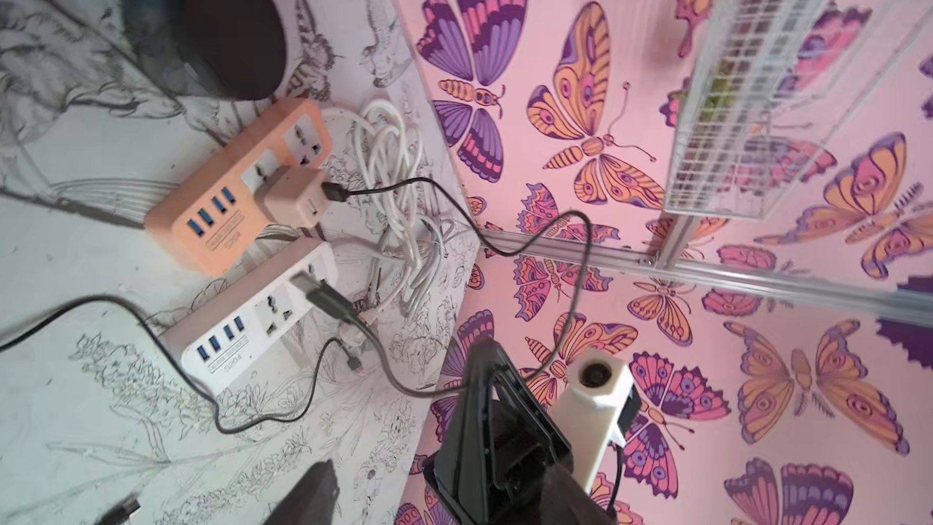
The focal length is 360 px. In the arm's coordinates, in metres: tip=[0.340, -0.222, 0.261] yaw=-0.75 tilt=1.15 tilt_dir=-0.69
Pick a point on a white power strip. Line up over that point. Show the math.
White power strip: pixel (246, 329)
Spot straight below the gripper: (11, 303)
Offset right in the image ≈ 0.102 m
Offset up in the image ≈ -0.063 m
Image right, in the arm's axes = (cos(yaw), sin(yaw)) = (cos(-0.75), sin(-0.75)) = (0.732, -0.682)
Image up, in the arm's axes = (-sin(yaw), cos(yaw)) = (0.682, 0.732)
Move = offset right × image right + offset up × image up = 0.102 × (0.732, -0.682) + (-0.063) × (0.682, 0.732) = (0.032, -0.116) m
Target = tip + move = (0.340, -0.222) + (0.032, -0.116) = (0.372, -0.338) m
Length of the move = √(0.032² + (-0.116)²) = 0.120 m
Lined up already (within 0.02 m)? 0.120 ≥ 0.02, so no
